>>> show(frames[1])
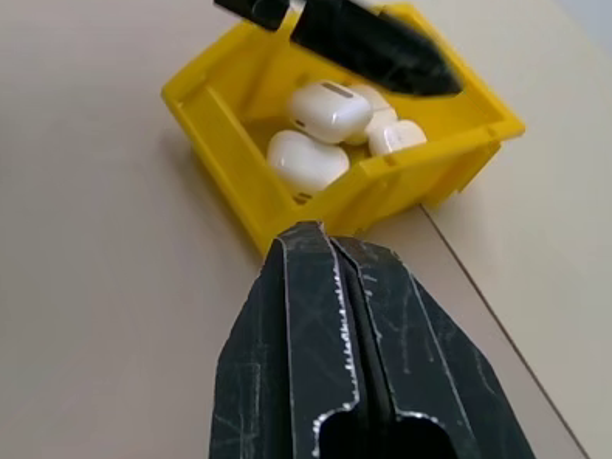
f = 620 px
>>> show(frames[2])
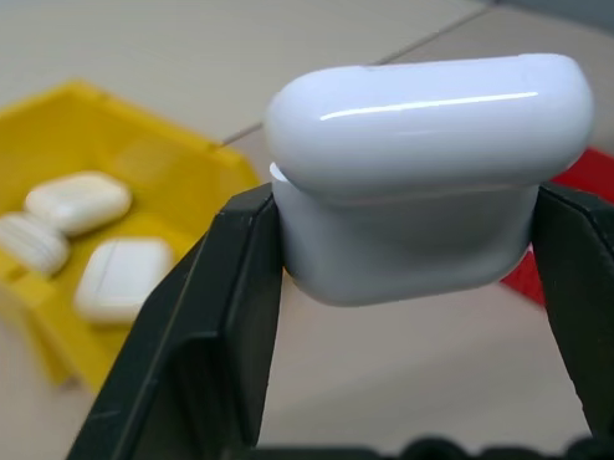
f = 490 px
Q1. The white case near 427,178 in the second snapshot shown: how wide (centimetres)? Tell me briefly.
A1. 4.8 centimetres

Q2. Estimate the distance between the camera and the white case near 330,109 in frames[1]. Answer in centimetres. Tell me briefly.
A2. Estimated at 37.8 centimetres.

